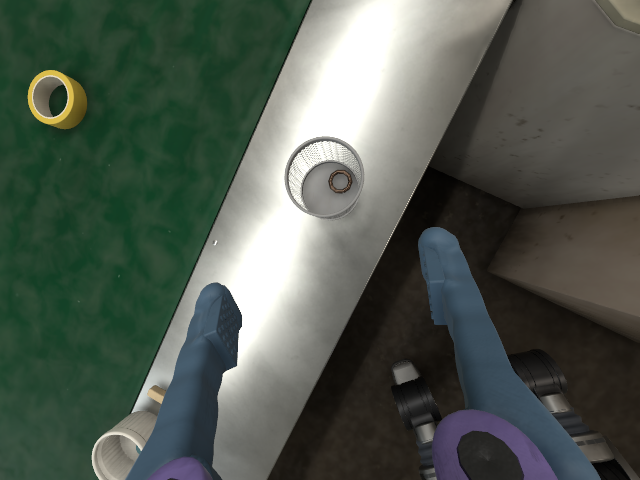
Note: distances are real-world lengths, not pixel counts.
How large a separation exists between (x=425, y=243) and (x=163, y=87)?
0.45 meters

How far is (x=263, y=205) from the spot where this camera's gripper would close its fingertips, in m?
0.25

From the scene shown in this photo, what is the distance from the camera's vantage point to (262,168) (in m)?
0.36

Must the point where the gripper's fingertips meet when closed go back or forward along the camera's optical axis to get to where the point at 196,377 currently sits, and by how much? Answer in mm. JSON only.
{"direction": "back", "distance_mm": 50}

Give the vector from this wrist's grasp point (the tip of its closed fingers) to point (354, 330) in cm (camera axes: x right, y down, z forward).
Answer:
(15.5, 39.0, 98.5)

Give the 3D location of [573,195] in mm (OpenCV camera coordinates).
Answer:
(748, -131, 728)

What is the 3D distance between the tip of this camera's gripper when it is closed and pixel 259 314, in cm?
26.7

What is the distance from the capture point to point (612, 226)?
62.7 centimetres

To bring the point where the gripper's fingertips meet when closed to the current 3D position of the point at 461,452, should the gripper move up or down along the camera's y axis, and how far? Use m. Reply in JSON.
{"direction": "down", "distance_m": 0.017}

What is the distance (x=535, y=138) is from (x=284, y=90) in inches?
23.40

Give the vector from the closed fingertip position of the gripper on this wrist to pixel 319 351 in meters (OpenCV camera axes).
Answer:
(-0.003, 0.142, 0.226)

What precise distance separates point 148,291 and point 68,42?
0.41 meters

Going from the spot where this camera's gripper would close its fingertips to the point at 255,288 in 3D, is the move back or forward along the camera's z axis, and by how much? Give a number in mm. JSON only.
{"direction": "forward", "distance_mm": 233}

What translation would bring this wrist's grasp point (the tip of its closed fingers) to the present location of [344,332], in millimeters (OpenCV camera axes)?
(110, 401, 991)

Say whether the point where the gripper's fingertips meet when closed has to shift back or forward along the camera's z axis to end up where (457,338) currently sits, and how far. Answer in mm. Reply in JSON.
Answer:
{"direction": "back", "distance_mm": 65}

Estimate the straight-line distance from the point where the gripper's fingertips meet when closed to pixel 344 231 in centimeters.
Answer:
21.9

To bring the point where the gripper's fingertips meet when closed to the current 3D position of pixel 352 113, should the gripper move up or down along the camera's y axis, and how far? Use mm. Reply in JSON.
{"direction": "up", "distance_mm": 195}

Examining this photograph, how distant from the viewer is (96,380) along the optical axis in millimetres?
409

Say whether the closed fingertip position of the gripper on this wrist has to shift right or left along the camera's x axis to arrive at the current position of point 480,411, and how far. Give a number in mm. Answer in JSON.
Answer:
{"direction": "right", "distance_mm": 30}

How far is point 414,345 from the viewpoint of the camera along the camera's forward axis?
1092mm
